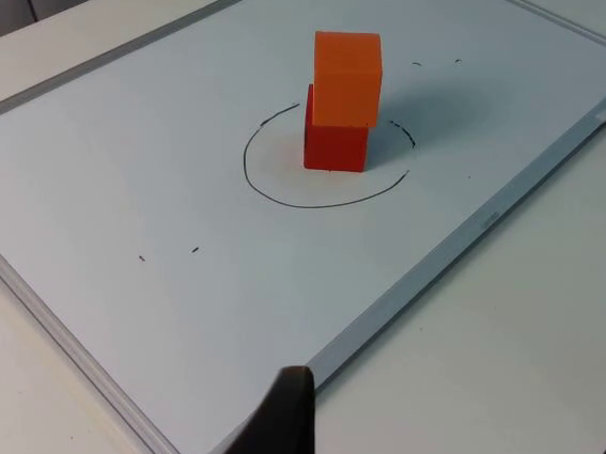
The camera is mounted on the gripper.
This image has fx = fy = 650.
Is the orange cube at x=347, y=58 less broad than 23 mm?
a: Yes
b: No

b

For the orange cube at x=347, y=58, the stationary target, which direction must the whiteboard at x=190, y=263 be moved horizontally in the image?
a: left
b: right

b

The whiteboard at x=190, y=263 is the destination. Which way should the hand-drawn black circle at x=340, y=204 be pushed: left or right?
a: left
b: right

a

